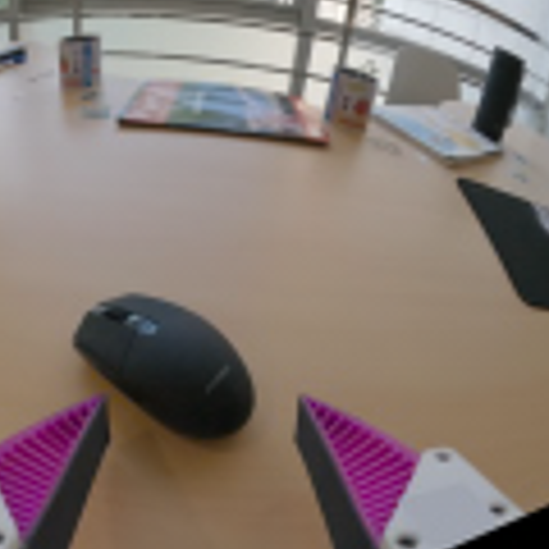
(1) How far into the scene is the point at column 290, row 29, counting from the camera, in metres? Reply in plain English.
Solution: In camera coordinates, the point at column 290, row 29 has a depth of 1.628 m.
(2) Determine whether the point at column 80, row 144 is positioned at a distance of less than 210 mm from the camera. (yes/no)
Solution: no
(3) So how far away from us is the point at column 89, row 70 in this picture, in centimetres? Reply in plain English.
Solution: The point at column 89, row 70 lies at roughly 53.1 cm from the camera.
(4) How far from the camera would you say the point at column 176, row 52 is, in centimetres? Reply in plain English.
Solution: The point at column 176, row 52 appears at a camera distance of 168.6 cm.
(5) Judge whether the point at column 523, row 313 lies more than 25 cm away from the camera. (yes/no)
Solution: yes
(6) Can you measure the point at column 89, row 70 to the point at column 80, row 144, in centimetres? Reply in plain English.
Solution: The segment joining the point at column 89, row 70 and the point at column 80, row 144 has a length of 22.8 cm.
